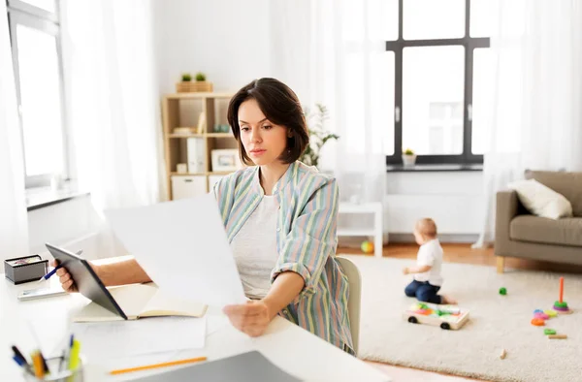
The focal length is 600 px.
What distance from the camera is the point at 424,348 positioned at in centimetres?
272

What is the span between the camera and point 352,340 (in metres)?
1.46

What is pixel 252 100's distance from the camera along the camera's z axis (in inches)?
55.6

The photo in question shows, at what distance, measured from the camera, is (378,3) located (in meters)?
4.93

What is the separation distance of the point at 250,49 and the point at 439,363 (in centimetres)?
329

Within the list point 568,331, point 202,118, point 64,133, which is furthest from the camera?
point 202,118

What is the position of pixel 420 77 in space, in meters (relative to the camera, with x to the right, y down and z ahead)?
(1.14, -1.00, 5.26)

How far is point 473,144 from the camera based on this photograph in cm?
521

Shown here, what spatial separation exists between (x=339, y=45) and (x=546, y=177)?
6.34 ft

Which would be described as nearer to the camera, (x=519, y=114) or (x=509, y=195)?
(x=509, y=195)

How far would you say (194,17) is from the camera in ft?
16.6

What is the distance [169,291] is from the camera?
109 cm

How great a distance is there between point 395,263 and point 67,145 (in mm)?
2440

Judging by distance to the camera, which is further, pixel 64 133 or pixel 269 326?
pixel 64 133

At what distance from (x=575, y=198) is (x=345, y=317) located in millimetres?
3380

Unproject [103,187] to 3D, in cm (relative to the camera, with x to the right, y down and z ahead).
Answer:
(-120, -2, 382)

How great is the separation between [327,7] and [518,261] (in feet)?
8.28

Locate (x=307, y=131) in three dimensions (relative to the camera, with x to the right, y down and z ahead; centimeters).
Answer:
(4, -15, 148)

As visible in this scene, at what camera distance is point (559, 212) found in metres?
3.91

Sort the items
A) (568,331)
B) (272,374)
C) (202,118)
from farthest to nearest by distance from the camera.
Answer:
(202,118) → (568,331) → (272,374)

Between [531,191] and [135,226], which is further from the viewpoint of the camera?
[531,191]

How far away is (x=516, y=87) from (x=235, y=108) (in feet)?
13.0

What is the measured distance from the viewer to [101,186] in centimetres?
380
